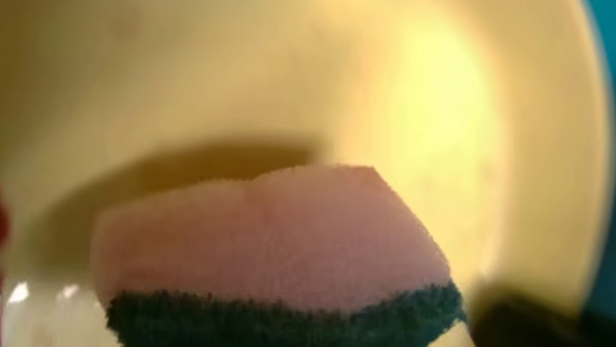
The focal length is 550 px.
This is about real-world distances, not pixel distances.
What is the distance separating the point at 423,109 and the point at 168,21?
5.4 cm

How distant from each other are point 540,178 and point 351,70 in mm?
57

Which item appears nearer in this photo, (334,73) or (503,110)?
(334,73)

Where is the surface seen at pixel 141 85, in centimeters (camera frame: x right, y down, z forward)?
(-2.6, -1.4, 8.6)

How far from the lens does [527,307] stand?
0.14 metres

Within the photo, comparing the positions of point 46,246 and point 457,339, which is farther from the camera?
point 457,339

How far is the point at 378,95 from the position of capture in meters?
0.11

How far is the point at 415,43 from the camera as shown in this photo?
0.344 ft

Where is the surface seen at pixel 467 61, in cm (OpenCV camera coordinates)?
(3.1, -2.2, 11.3)

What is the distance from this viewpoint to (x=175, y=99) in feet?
0.29

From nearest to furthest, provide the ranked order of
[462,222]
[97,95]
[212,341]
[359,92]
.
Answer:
1. [212,341]
2. [97,95]
3. [359,92]
4. [462,222]

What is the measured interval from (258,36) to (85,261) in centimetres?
5.0

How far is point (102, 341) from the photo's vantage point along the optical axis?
0.343 feet

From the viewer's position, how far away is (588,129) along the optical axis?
0.421 feet

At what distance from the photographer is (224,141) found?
9.5 centimetres

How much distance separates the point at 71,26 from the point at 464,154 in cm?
8.2

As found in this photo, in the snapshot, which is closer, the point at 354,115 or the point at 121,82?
the point at 121,82

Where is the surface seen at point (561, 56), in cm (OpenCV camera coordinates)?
(5.1, -2.3, 11.8)

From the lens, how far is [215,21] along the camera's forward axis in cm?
8.6

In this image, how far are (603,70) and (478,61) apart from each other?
37 mm

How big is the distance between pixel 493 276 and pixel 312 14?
0.266 feet

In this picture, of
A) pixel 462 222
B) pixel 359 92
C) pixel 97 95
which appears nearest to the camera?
pixel 97 95

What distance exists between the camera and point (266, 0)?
0.290 ft
